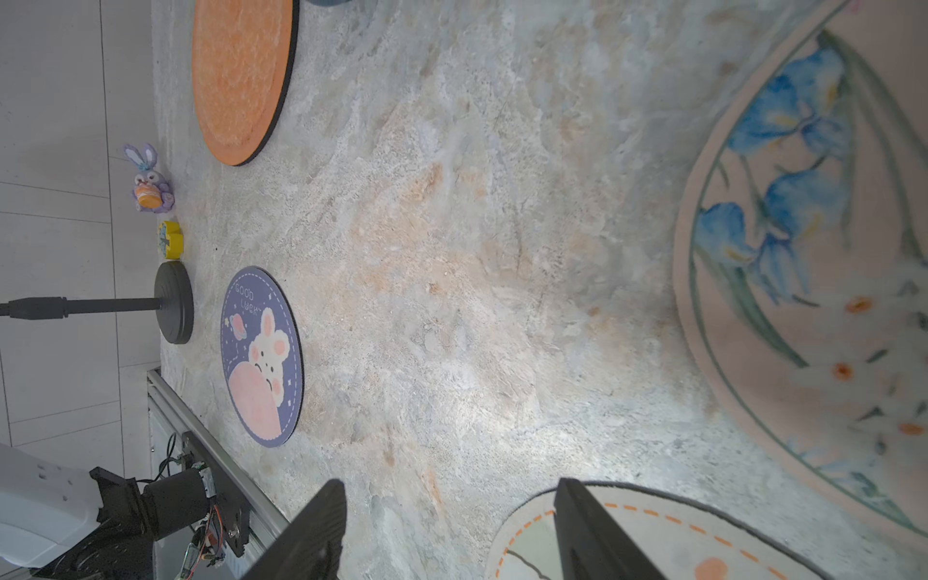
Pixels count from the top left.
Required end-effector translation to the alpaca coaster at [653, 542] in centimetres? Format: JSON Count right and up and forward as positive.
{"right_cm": 8.7, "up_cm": -6.3, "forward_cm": 2.1}
